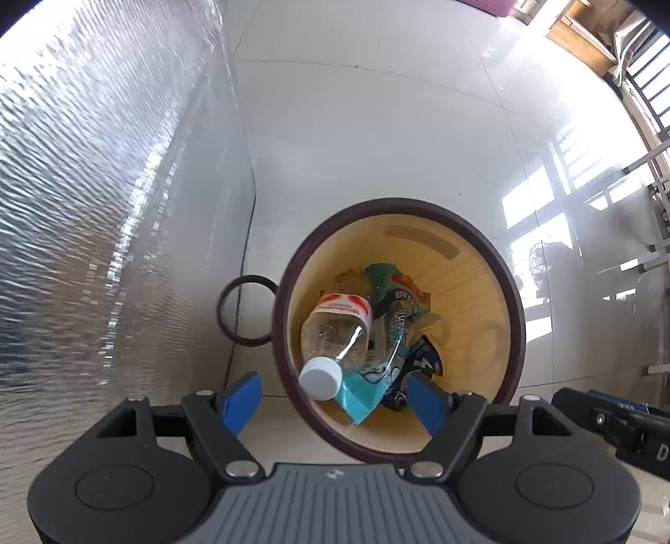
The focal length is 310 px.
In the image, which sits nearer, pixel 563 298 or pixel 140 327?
pixel 140 327

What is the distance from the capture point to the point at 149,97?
0.394 ft

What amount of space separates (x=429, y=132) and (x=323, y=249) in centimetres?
56.6

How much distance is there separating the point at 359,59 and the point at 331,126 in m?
0.307

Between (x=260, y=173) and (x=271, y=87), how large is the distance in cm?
27.2

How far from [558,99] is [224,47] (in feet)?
4.437

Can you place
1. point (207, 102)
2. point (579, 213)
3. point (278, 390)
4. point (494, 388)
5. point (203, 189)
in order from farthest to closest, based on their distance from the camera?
1. point (579, 213)
2. point (278, 390)
3. point (494, 388)
4. point (203, 189)
5. point (207, 102)

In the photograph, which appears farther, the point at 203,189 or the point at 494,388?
the point at 494,388

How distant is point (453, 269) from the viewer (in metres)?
0.351

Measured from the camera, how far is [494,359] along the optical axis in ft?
1.014

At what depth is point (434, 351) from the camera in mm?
362

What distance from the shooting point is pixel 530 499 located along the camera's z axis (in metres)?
0.047

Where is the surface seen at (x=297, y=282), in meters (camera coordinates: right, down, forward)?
(-0.030, -0.018, 0.259)

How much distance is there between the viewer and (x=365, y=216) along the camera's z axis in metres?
0.284

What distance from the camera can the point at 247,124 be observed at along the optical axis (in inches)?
22.78

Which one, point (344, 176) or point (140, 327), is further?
point (344, 176)

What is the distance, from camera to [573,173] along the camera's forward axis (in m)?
0.725

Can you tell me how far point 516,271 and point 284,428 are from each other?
57.1cm

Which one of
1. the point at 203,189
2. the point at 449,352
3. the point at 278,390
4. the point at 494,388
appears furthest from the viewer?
the point at 278,390

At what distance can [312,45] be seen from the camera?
2.168 feet

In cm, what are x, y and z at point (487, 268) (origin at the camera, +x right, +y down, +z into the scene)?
(16.5, -3.8, 30.7)

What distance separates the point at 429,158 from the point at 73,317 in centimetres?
70.3

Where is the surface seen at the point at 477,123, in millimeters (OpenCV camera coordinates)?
(391, -493, 682)
